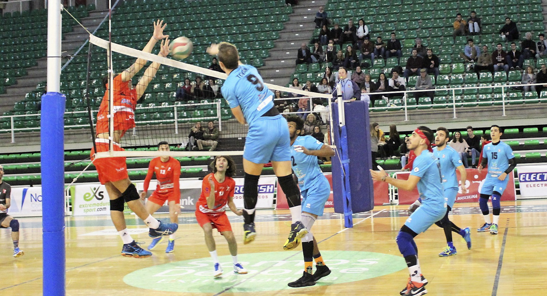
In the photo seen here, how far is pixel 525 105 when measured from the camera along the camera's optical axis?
60.5 ft

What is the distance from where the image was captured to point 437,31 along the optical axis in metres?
21.9

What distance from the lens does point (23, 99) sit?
24.2 meters

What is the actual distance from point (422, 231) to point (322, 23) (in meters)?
17.5

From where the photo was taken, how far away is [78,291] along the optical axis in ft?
22.4

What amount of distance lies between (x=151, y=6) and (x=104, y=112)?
70.6 feet

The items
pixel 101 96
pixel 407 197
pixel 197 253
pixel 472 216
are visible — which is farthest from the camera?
pixel 101 96

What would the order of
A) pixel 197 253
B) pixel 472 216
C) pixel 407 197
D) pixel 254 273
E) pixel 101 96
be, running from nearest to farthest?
pixel 254 273
pixel 197 253
pixel 472 216
pixel 407 197
pixel 101 96

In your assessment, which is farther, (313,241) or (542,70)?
(542,70)

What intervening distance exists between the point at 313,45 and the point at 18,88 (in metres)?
13.2

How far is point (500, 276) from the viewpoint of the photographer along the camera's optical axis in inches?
257

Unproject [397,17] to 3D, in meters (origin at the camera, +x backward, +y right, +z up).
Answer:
(-22.97, 5.03, 5.26)

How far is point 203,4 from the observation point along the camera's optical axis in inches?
1059

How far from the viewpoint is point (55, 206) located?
4.57 meters

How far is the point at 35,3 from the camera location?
94.3 ft

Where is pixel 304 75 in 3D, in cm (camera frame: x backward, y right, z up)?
(-2116, 115, 269)

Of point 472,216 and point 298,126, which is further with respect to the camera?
point 472,216

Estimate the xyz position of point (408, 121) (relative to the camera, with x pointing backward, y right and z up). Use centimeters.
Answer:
(-1880, 447, 89)

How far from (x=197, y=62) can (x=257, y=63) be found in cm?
255

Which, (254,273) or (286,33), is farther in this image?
(286,33)

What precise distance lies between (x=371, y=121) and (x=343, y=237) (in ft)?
31.0

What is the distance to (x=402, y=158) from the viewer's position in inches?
651

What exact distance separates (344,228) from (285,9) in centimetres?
1599
